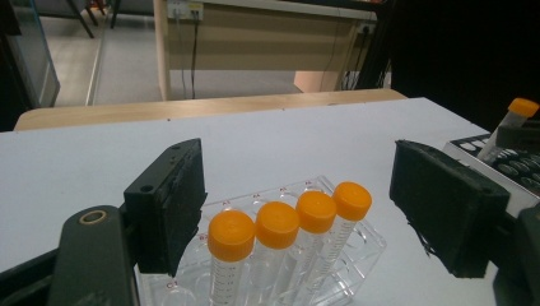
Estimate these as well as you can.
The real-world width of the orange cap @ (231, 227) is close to 0.020 m.
